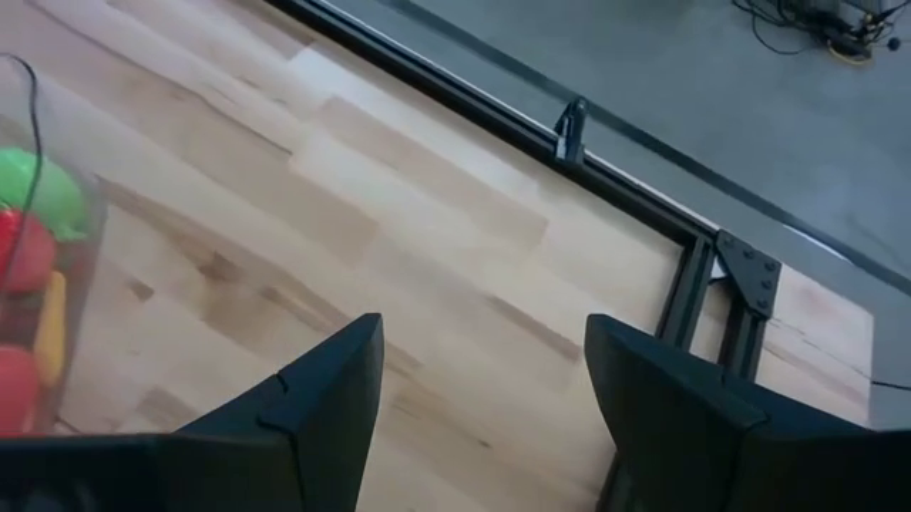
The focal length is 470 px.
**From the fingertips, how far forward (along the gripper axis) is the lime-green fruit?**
20 cm

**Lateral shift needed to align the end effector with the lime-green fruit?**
27 cm left

